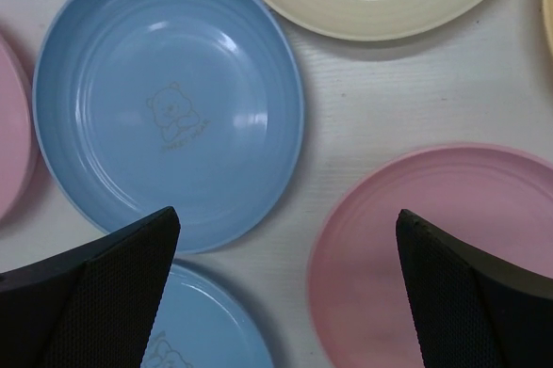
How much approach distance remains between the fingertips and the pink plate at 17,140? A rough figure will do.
12 centimetres

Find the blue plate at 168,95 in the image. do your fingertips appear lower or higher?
lower

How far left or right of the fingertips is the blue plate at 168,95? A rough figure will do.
left 9 centimetres

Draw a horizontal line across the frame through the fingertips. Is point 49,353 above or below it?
below

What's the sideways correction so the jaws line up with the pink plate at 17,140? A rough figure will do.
left 22 centimetres

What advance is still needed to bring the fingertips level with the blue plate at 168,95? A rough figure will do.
13 centimetres

